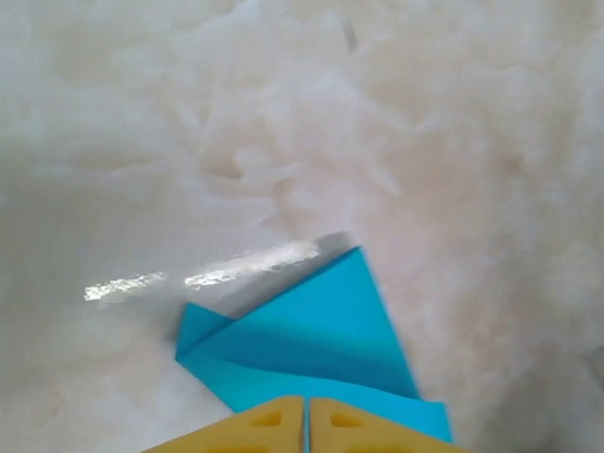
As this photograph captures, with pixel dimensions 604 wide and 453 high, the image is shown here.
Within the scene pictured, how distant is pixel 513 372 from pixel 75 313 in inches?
7.59

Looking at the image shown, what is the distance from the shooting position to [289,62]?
0.549 ft

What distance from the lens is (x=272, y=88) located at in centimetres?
16.3

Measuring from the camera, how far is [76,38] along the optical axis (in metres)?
0.132

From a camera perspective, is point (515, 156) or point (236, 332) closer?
point (236, 332)

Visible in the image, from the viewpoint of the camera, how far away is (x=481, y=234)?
213mm

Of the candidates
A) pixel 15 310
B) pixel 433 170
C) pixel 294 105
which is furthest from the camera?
pixel 433 170

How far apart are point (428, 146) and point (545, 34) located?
0.117 metres

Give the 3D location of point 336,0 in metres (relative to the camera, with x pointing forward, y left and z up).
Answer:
(0.181, -0.013, 0.087)

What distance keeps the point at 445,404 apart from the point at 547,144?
14.7 centimetres

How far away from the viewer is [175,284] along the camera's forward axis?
0.139m

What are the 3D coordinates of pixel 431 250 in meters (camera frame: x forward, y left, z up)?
(0.195, -0.055, -0.010)

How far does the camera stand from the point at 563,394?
0.236 metres

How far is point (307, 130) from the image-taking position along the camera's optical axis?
0.169 m

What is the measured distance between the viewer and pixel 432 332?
192 mm

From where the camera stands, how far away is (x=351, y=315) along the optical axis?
0.555 ft

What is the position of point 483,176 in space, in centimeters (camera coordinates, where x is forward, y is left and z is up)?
(21.7, -8.5, 2.3)

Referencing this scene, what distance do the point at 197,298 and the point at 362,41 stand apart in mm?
119

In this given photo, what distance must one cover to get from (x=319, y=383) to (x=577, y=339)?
168 mm

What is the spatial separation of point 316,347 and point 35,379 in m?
0.086

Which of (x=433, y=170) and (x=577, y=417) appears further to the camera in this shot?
(x=577, y=417)

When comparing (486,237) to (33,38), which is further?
(486,237)

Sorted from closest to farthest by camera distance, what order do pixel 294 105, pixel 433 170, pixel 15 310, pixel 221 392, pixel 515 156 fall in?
pixel 15 310 → pixel 221 392 → pixel 294 105 → pixel 433 170 → pixel 515 156
